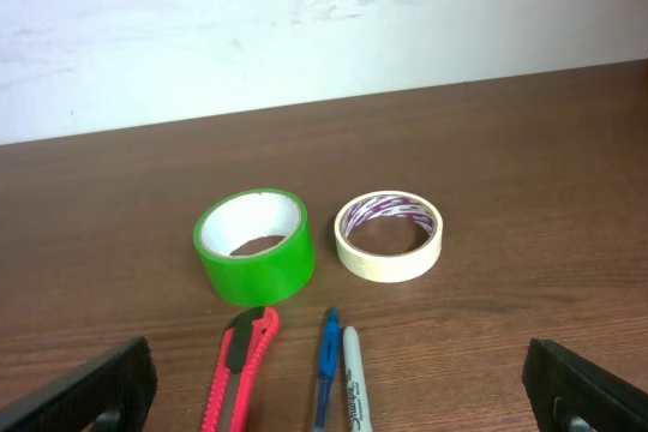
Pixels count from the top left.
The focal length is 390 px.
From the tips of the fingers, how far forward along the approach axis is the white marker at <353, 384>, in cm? 10.1 cm.
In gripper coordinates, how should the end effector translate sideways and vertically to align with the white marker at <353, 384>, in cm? Right by 0.6 cm, down by 12.2 cm.
